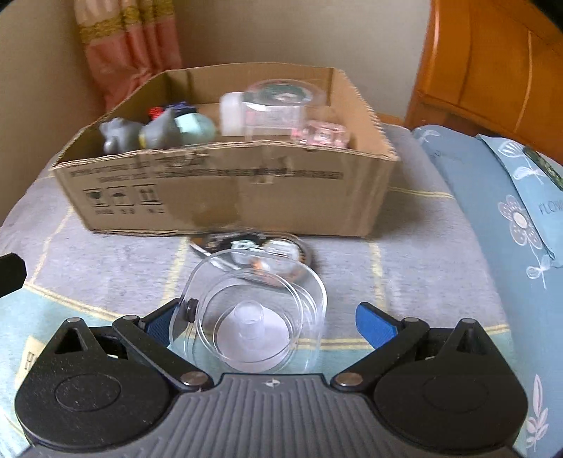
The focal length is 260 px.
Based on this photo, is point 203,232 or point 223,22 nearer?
point 203,232

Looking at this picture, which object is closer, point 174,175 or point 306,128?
point 174,175

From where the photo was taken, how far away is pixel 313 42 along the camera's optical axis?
631 millimetres

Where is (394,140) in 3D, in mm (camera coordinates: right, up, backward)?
(165, 136, -309)

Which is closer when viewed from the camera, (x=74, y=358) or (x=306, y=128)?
(x=74, y=358)

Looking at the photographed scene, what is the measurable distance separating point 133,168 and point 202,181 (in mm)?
47

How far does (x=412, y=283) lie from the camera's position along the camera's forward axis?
17.7cm

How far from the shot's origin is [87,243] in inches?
7.59

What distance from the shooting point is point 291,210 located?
17.5 cm

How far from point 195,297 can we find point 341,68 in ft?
2.747

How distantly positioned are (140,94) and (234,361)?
0.307 metres

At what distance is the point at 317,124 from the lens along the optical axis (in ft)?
0.726

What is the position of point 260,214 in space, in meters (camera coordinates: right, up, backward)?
(-0.008, 0.018, -0.179)

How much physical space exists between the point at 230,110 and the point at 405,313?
0.751ft

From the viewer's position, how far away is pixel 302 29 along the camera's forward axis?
60.1cm

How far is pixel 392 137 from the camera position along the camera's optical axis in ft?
1.028

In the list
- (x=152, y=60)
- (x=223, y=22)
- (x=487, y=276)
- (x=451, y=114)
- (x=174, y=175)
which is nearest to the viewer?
(x=174, y=175)

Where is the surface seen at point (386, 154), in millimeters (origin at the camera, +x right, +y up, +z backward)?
(72, 55, -149)

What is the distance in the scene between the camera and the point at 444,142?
20.52 inches

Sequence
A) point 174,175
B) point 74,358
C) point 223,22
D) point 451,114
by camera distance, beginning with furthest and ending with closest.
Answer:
point 223,22 → point 451,114 → point 174,175 → point 74,358

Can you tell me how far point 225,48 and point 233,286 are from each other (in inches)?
33.18

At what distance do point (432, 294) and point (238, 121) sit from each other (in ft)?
0.746

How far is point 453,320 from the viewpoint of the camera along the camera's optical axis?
15.6 cm
